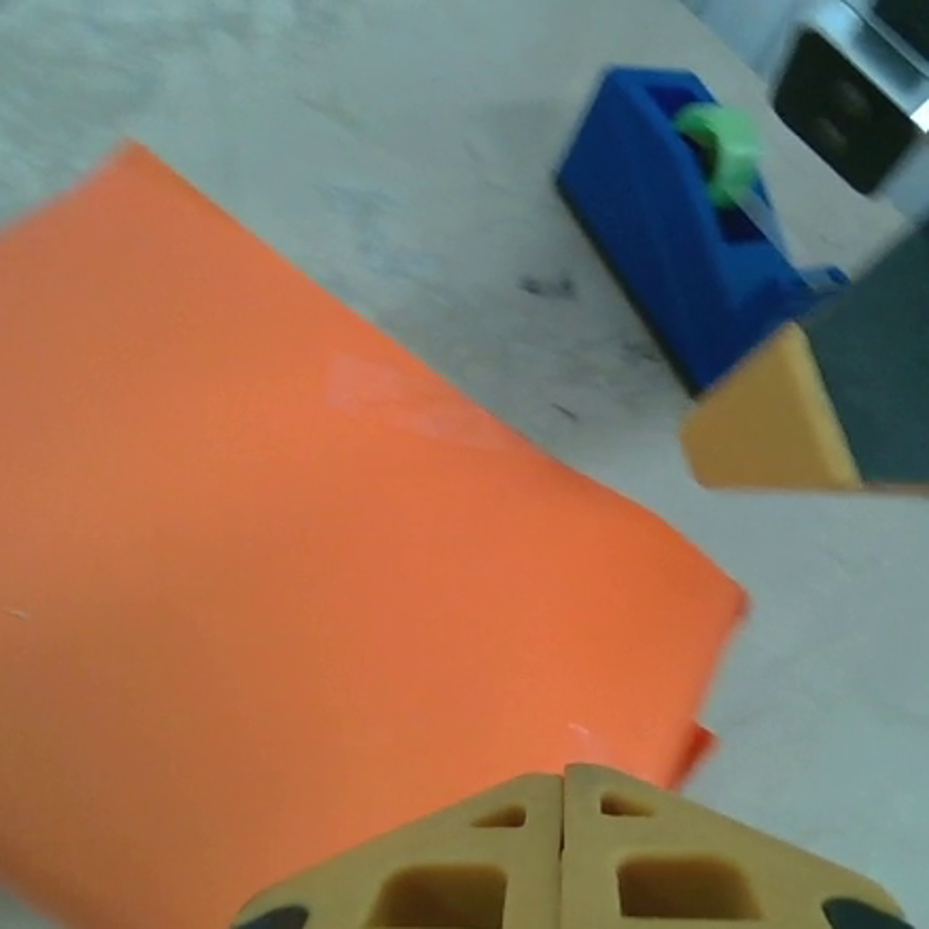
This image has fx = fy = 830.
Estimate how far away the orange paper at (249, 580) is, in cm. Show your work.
True size: about 15.0 cm
Opposite edges: (25, 893), (411, 356)
Size in pixels = sqrt((411 - 25)^2 + (893 - 356)^2) = 661 px
Depth = focal length * true size / size in pixels = 830 * 15.0 / 661 = 18.8 cm
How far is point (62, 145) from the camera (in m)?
0.32
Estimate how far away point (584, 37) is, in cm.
52.6
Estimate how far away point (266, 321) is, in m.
0.22
